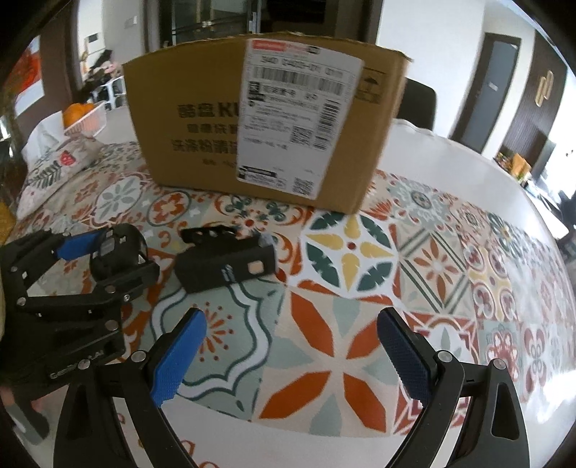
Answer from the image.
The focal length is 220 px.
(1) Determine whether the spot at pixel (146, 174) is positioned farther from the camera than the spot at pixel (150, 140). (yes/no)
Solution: Yes.
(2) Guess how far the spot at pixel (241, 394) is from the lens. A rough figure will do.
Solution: 0.12 m.
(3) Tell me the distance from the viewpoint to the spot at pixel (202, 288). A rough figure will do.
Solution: 0.15 m.
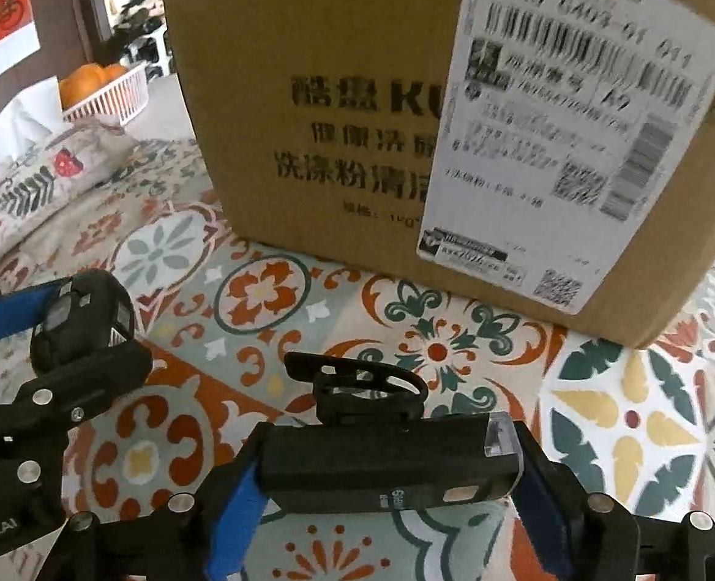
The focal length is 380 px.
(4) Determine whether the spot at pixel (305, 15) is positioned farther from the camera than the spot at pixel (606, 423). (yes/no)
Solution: No.
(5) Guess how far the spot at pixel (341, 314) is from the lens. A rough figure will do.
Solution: 0.17 m.
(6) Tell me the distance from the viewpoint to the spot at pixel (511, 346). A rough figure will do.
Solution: 0.15 m.
